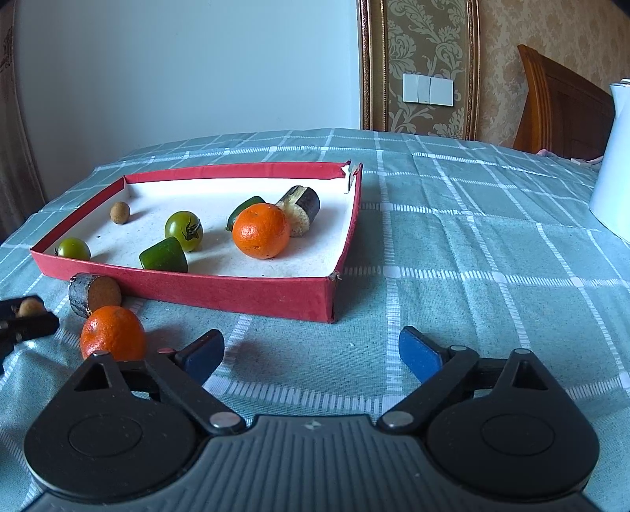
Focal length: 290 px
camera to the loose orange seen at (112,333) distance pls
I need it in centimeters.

Depth: 12.7 cm.

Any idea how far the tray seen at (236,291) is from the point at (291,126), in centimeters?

Straight line: 79.9 cm.

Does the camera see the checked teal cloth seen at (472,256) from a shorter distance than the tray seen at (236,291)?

No

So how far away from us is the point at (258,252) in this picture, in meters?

About 0.213 m from the camera.

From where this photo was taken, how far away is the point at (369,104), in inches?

29.0 in from the camera.

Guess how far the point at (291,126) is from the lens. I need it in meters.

About 0.835 m.

